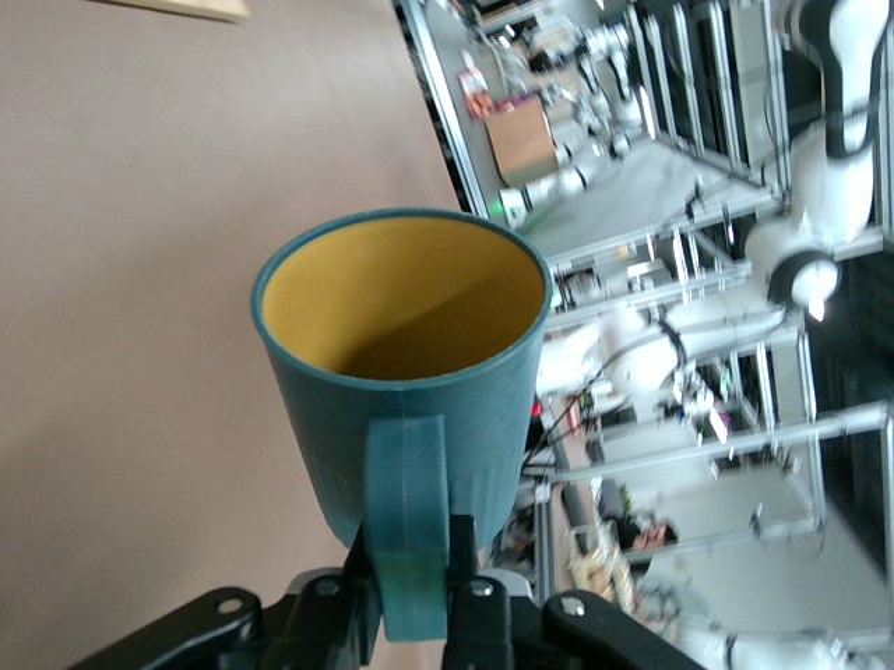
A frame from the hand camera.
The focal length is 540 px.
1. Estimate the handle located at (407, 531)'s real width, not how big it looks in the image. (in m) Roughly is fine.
Just about 0.02 m.
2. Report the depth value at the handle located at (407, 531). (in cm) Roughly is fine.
Maybe 11 cm.
